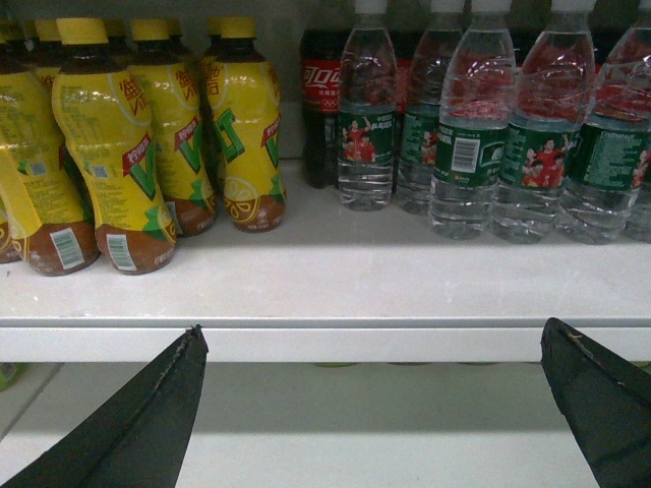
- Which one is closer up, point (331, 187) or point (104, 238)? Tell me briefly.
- Checking point (331, 187) against point (104, 238), the one with less depth is point (104, 238).
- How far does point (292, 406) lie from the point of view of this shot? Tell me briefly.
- Point (292, 406) has a depth from the camera of 21.8 inches.
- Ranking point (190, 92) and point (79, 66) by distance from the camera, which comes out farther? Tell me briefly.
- Of point (190, 92) and point (79, 66), the camera is farther from point (190, 92).
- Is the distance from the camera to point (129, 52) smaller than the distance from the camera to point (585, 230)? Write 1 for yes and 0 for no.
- 1
